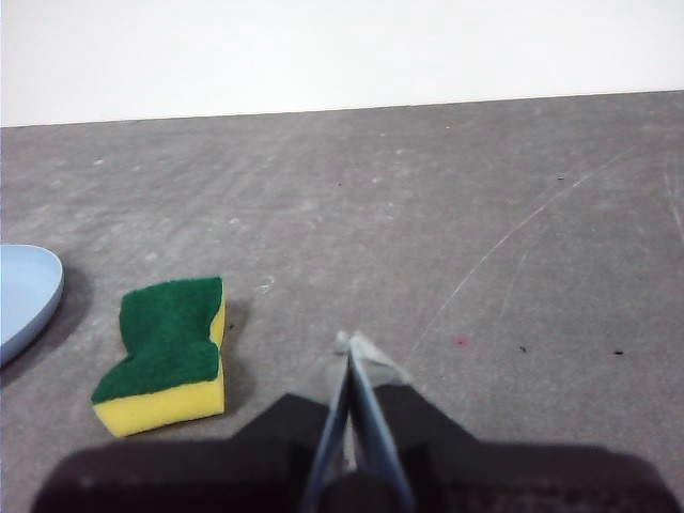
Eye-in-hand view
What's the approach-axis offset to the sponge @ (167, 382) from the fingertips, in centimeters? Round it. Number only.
12
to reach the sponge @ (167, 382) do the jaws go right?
nope
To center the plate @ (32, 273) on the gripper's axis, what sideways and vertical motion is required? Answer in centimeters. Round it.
left 27, then down 9
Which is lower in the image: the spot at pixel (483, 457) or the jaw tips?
the spot at pixel (483, 457)
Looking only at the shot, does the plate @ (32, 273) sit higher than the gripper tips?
yep
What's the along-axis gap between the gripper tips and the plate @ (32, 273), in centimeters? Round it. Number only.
28
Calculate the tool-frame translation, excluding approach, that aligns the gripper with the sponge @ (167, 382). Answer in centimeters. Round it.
left 10, then down 9
